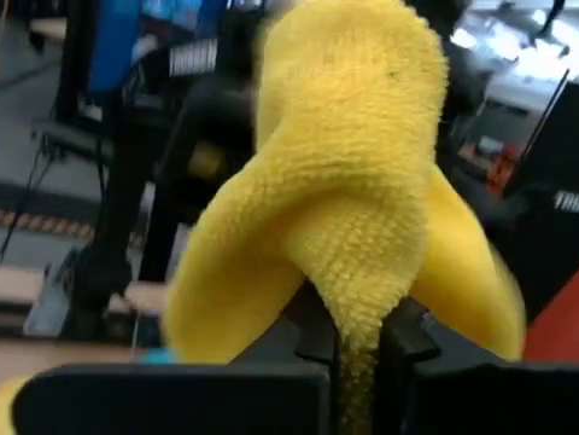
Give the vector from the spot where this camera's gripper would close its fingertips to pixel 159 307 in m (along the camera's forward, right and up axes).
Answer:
(0.678, -0.272, -0.159)

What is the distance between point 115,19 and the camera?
2.965 feet

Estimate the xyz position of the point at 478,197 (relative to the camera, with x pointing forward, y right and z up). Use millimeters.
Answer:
(215, 106, 11)

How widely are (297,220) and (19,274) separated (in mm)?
852

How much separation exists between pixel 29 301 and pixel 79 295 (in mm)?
161

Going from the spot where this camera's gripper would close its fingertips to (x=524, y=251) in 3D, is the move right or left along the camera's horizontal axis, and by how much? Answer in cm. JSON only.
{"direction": "right", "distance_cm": 121.5}

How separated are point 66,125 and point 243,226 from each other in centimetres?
114.7

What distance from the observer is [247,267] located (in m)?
0.089

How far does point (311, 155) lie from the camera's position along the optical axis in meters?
0.079

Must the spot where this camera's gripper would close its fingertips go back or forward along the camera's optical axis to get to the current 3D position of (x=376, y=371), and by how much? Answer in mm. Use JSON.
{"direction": "back", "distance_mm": 33}

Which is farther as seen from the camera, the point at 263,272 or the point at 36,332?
the point at 36,332

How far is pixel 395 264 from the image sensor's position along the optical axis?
0.080 meters

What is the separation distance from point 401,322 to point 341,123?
41 millimetres

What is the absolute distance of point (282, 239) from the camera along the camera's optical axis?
0.085m

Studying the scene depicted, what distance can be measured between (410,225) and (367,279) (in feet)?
0.047

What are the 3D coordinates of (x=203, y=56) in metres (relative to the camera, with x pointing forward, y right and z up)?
(0.351, -0.076, 0.143)

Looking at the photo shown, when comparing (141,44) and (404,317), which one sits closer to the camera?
(404,317)

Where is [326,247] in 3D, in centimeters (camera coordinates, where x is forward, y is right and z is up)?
(8.0, 0.8, -0.6)

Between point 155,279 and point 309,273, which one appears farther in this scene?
point 155,279

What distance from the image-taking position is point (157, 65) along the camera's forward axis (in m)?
0.410

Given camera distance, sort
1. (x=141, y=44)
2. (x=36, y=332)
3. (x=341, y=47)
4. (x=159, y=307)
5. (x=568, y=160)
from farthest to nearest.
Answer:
1. (x=568, y=160)
2. (x=141, y=44)
3. (x=159, y=307)
4. (x=36, y=332)
5. (x=341, y=47)

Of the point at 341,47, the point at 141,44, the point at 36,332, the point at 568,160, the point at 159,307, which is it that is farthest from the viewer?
the point at 568,160

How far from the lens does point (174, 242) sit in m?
1.073

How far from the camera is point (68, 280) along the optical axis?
597mm

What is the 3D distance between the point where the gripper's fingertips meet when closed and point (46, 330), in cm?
68.3

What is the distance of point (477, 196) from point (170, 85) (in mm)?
322

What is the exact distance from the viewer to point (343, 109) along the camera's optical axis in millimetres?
82
